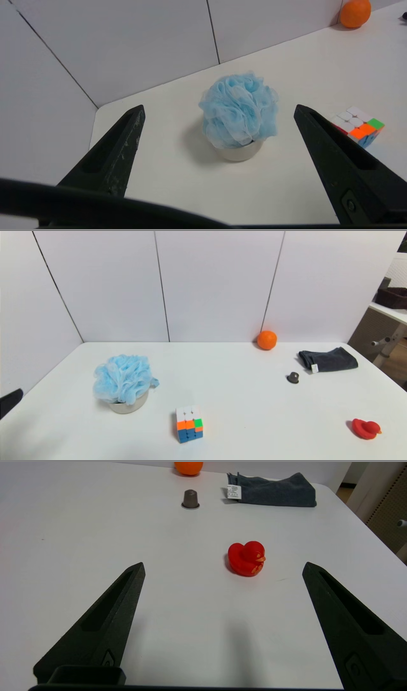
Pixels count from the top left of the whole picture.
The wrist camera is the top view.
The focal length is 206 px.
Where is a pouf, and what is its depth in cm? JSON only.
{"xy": [239, 109], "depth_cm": 30.6}
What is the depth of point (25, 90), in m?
0.372
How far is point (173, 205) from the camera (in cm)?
36.1
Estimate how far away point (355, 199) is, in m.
0.071
